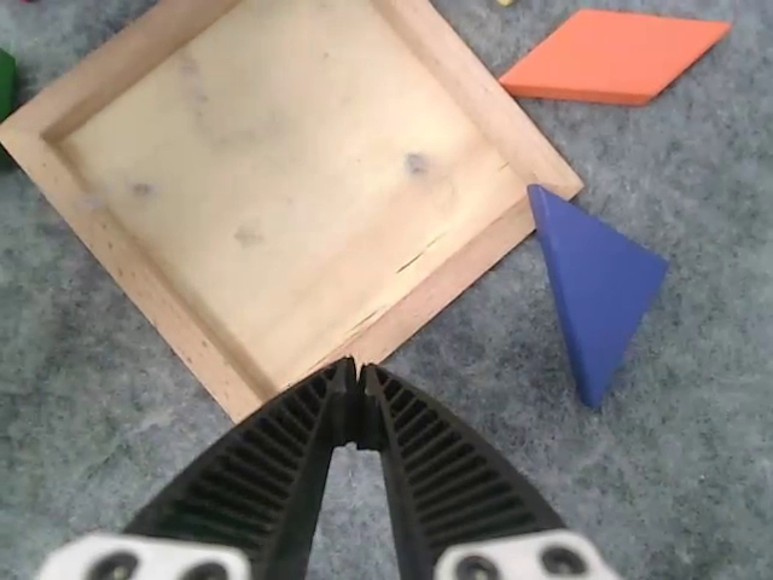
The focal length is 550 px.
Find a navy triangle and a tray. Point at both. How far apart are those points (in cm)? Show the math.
Navy triangle: at (592, 291), depth ≈ 16.1 cm
Tray: at (486, 104), depth ≈ 17.0 cm
Offset in the image plane ≈ 6.5 cm
Depth offset = 17.0 - 16.1 = 0.9 cm
Straight-line distance = √(offset in the image plane² + depth offset²) = √(6.5² + 0.9²) = 6.6 cm
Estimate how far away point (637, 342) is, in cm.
17.1
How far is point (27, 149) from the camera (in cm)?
16.3
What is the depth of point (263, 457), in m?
0.096
